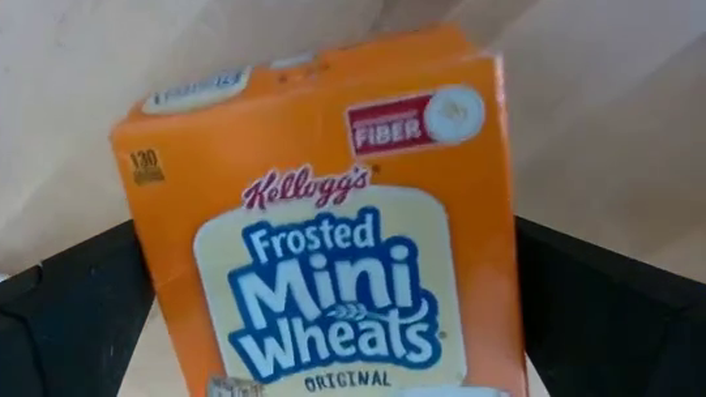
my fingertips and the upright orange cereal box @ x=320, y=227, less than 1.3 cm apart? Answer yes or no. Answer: no
